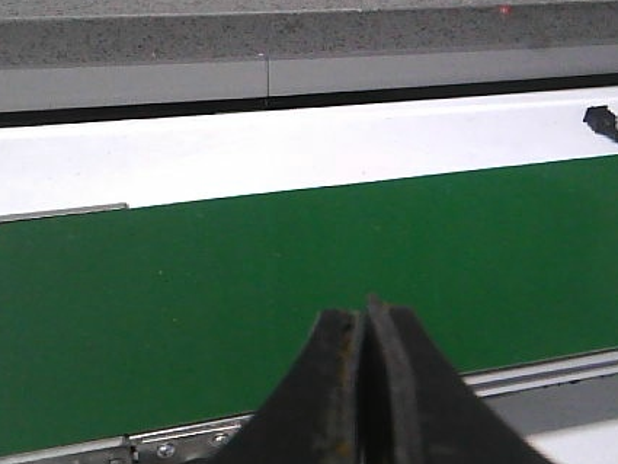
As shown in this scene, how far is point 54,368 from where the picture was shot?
35.5 cm

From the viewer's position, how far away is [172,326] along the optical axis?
373 mm

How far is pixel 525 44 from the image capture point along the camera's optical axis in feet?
2.004

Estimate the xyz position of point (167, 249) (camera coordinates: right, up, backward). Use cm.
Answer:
(-7.9, -1.0, -41.1)

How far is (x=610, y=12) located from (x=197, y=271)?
433 mm

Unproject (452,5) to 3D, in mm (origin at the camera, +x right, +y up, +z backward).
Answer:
(118, 187, -573)

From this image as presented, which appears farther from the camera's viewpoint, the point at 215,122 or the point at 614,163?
the point at 215,122

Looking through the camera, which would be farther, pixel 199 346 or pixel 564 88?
pixel 564 88

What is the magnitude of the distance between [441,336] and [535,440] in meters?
0.094

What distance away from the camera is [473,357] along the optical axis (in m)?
0.361

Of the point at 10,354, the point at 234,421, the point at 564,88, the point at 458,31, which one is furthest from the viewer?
the point at 564,88

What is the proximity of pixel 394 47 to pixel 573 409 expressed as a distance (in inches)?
13.00

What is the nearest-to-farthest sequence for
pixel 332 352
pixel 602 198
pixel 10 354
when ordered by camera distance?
pixel 332 352
pixel 10 354
pixel 602 198

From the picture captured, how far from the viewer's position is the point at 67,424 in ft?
1.098

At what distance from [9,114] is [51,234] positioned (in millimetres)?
227

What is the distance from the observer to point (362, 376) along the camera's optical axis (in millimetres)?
110

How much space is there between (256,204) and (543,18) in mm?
323

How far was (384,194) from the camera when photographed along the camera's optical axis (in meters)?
0.445

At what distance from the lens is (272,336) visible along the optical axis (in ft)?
1.212

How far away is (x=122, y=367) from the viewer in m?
0.356

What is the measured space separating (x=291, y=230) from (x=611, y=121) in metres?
0.343

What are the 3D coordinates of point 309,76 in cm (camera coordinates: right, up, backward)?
(0.0, 13.4, -60.9)

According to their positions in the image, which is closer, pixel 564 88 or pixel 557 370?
pixel 557 370
